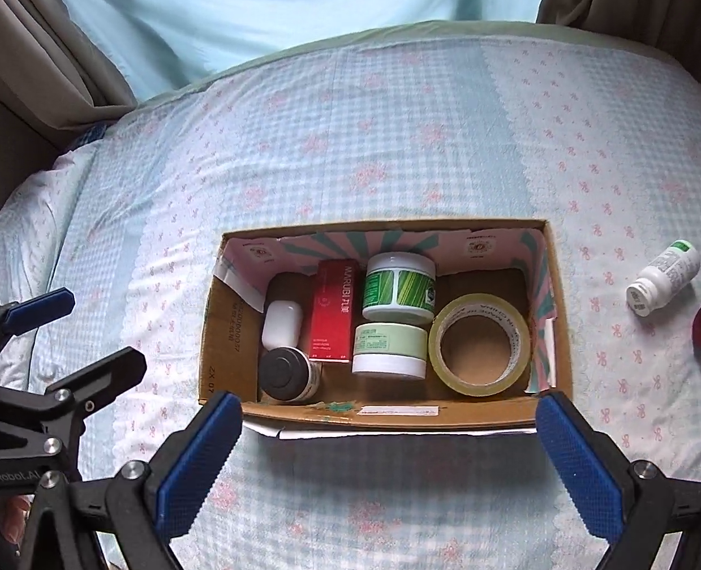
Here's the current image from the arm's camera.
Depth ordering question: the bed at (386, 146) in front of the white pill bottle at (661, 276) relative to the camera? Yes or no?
no
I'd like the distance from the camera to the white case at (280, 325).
Approximately 372 mm.
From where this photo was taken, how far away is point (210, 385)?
Its depth is about 300 mm.
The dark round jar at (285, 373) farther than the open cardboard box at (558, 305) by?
Something like 88 mm.
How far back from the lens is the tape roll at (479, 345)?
The depth is 329 mm.
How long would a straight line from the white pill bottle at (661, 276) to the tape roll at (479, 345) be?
Somewhere around 218 mm.
